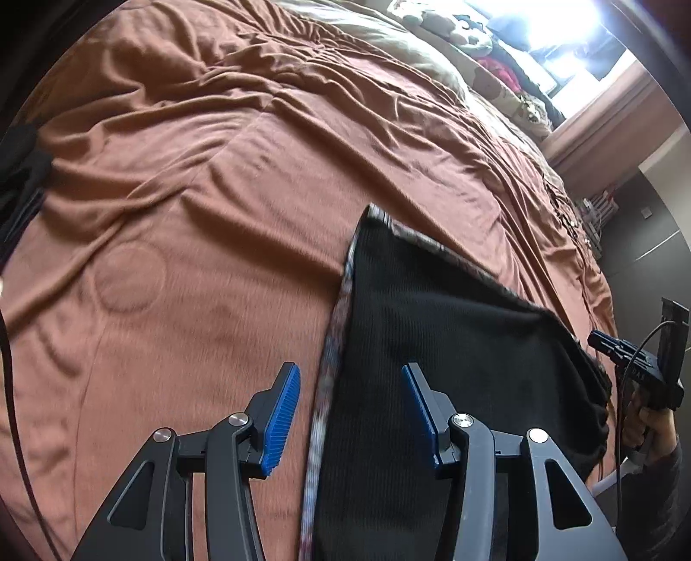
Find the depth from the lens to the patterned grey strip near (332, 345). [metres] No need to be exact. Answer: 0.16
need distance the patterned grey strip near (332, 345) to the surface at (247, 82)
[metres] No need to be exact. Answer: 0.32
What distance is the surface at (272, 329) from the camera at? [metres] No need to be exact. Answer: 0.15
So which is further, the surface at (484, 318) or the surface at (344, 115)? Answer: surface at (344, 115)
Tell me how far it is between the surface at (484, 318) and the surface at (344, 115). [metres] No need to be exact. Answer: 0.30
